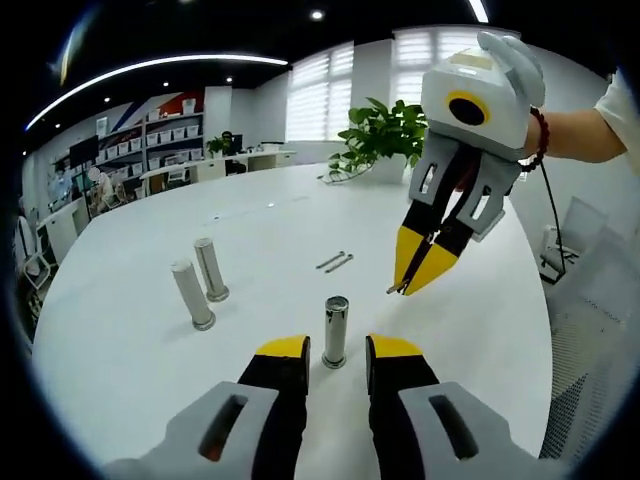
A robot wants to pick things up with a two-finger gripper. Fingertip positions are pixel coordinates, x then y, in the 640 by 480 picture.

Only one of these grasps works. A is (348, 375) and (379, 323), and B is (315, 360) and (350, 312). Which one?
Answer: B

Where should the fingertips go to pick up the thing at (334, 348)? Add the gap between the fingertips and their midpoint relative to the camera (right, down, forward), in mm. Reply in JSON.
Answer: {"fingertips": [[307, 332], [362, 336]], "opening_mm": 37, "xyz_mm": [1, 60, 131]}

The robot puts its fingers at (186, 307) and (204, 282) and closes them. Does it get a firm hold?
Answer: Yes

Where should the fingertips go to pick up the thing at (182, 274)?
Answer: [[172, 302], [212, 285]]

